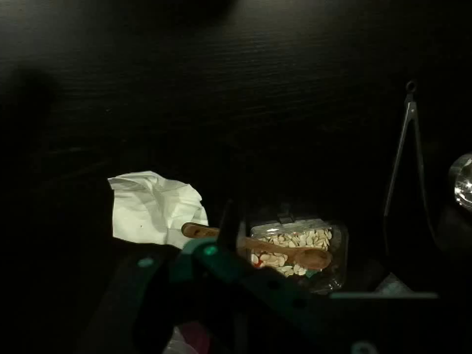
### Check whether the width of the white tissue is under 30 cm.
yep

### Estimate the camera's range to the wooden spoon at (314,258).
65.0 cm

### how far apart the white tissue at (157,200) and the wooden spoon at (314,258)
29.2 cm

